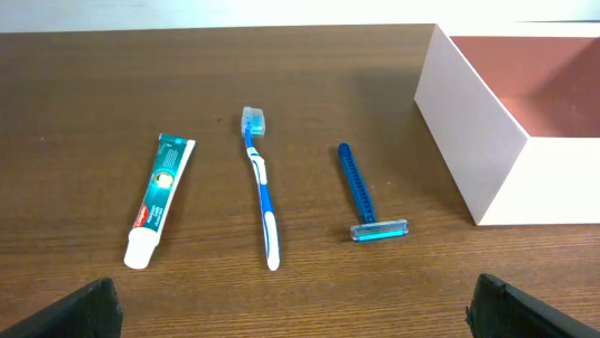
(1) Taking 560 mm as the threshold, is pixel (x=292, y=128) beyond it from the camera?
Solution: no
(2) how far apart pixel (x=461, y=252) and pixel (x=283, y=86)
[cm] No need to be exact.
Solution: 28
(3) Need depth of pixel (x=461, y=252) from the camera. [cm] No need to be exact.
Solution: 28
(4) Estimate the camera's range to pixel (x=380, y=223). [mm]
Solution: 272
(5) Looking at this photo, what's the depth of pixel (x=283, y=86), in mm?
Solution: 448
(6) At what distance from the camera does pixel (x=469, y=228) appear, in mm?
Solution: 294
